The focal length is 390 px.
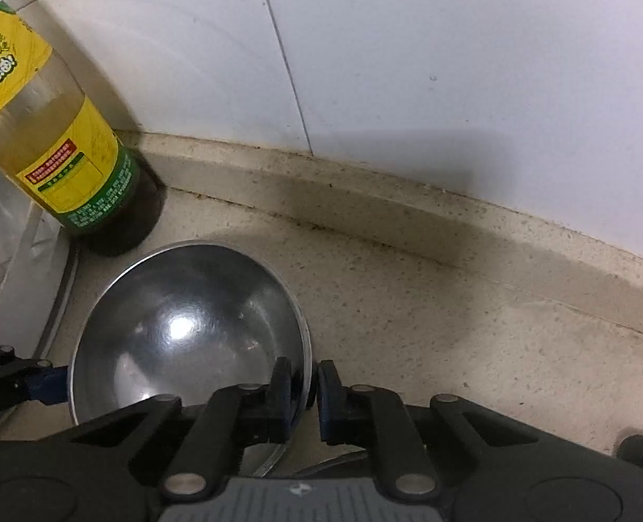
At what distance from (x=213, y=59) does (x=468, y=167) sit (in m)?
0.13

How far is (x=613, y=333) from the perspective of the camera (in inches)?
6.66

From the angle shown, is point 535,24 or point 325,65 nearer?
point 535,24

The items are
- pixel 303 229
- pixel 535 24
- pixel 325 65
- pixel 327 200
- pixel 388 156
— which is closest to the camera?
pixel 535 24

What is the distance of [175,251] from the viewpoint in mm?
161

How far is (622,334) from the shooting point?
0.17 metres

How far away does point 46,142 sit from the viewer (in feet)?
0.52

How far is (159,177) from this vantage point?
0.26 meters

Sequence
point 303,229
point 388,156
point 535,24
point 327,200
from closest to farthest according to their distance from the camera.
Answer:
point 535,24
point 388,156
point 327,200
point 303,229

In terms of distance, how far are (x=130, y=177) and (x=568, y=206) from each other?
0.792ft

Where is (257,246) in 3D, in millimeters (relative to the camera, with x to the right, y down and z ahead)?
(-38, -9, 231)

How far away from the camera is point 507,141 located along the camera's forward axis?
13.8cm

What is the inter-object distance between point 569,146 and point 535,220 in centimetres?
4.7

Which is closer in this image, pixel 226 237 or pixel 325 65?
pixel 325 65

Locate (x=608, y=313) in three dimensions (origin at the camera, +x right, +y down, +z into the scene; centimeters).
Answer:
(15.5, 2.6, 16.8)

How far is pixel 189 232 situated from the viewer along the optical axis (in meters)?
0.25

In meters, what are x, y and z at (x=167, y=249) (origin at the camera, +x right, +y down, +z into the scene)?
(-0.066, -0.005, 0.160)

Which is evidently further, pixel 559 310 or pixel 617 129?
pixel 559 310

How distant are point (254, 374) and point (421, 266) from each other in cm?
10.6

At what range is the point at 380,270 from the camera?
21.1 centimetres

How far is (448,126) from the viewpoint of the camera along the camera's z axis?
0.15 meters

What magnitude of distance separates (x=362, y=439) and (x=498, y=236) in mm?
118

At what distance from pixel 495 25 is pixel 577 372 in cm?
16.6
